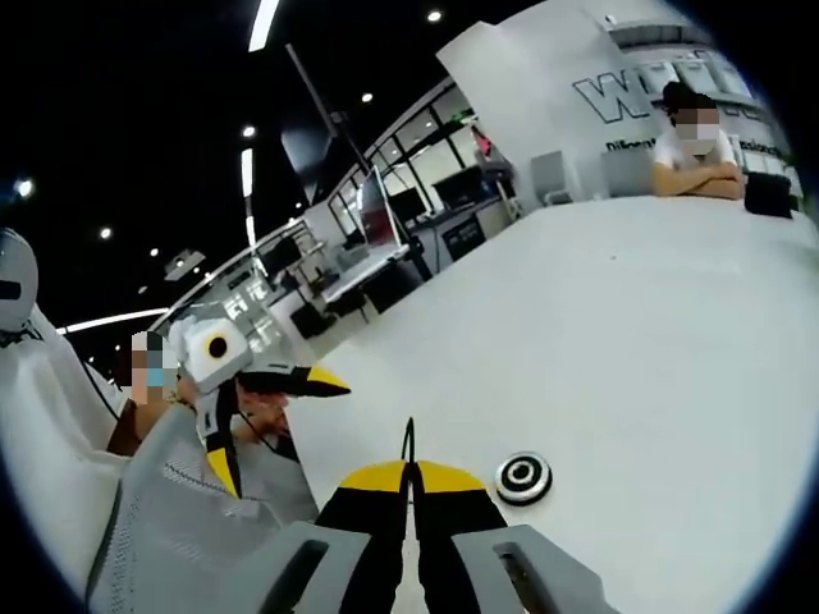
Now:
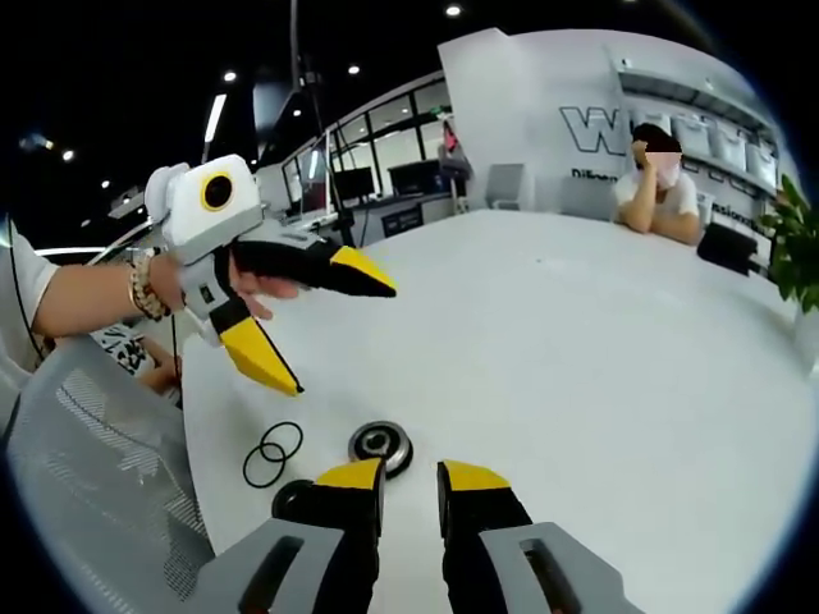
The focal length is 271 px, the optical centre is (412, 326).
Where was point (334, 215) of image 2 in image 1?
[405, 247]
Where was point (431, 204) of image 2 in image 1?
[485, 210]
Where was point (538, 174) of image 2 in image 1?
[576, 157]
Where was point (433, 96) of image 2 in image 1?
[450, 103]
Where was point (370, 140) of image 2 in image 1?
[405, 160]
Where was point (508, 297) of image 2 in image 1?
[598, 304]
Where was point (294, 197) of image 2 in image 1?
[348, 230]
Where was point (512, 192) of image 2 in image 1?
[558, 182]
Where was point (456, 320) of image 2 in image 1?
[558, 338]
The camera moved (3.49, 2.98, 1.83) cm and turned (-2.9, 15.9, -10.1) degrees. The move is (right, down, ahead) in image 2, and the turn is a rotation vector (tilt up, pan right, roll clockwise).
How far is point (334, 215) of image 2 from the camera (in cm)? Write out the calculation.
Match in image 1: (405, 247)
Lens distortion: too large to triangulate
Depth ≈ 65.3 cm
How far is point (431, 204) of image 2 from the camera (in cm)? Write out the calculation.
Match in image 1: (485, 210)
Lens distortion: too large to triangulate
Depth ≈ 231.8 cm
